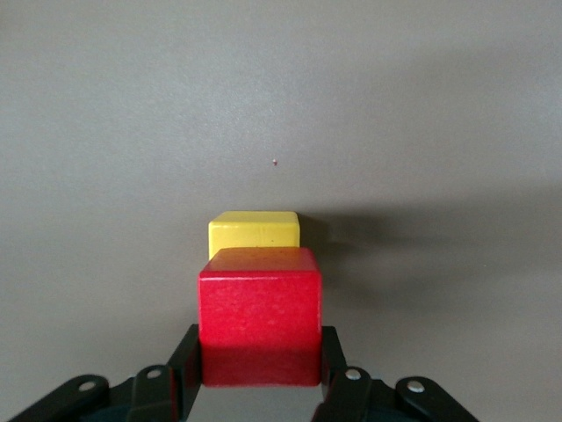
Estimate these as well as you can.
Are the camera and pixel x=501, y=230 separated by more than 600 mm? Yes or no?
no
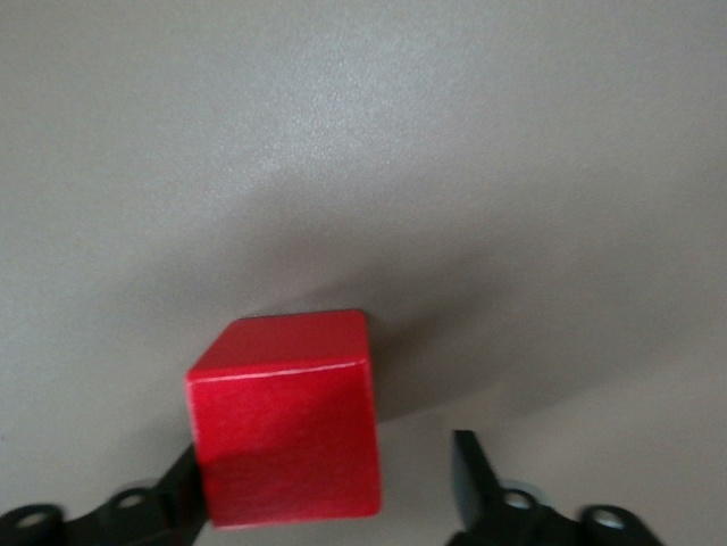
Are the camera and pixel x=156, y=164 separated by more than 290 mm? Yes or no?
no
